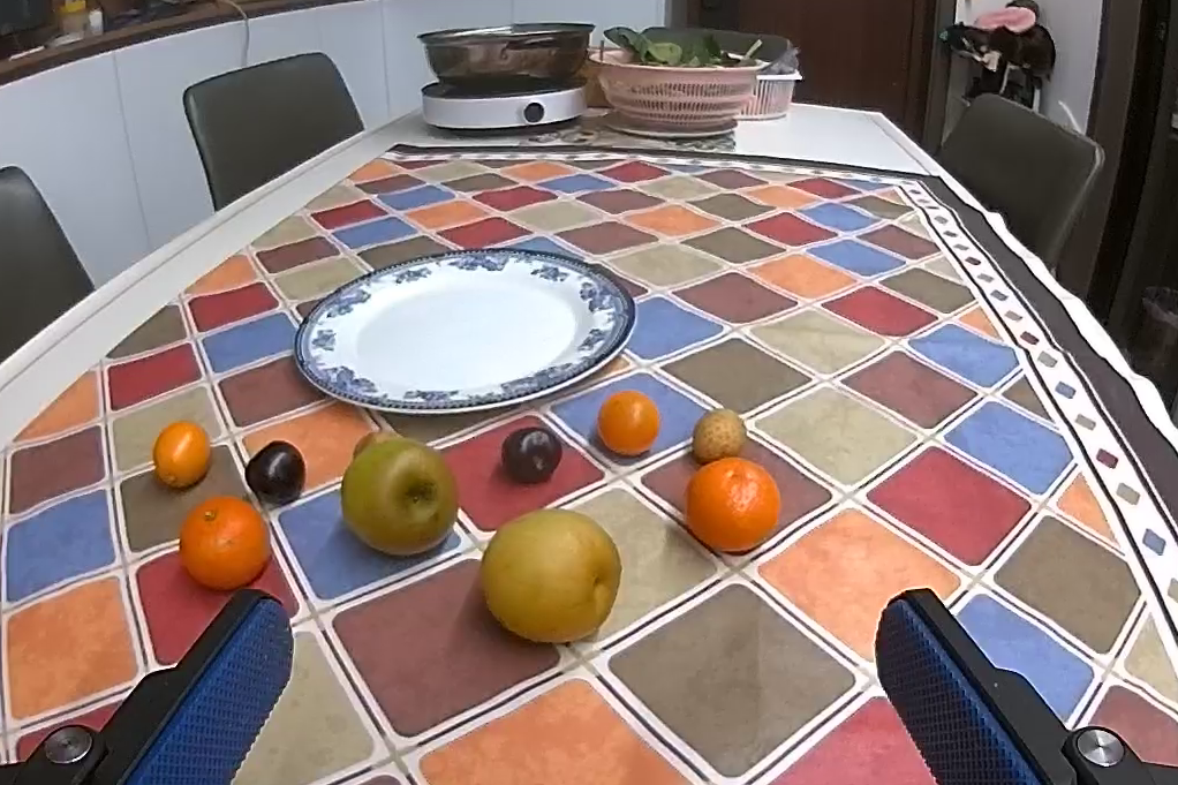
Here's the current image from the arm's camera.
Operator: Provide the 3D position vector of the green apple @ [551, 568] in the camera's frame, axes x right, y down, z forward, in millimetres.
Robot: [-11, 61, 230]
